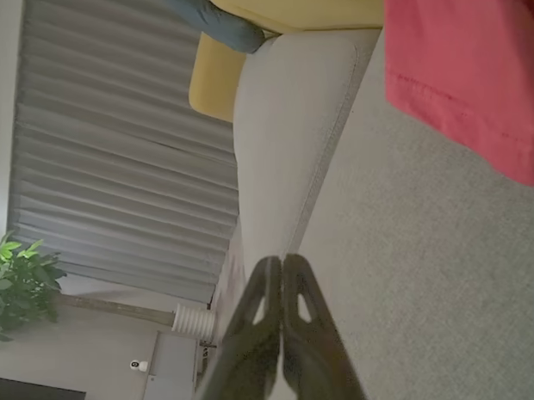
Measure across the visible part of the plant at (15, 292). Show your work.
Actual size ≈ 75.2 cm
Edges: (7, 341), (24, 248)
Size in pixels = √((24 − 7)² + (341 − 248)²) = 95 px
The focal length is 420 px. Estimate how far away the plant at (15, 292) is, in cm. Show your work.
Distance = focal length × actual size ÷ size in pixels = 420 × 75.2 ÷ 95 = 332.5 cm
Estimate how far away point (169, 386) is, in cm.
292.1
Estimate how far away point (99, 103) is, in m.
3.65
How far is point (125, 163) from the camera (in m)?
3.88
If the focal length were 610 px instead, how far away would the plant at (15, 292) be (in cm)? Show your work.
Distance = focal length × actual size ÷ size in pixels = 610 × 75.2 ÷ 95 = 482.9 cm
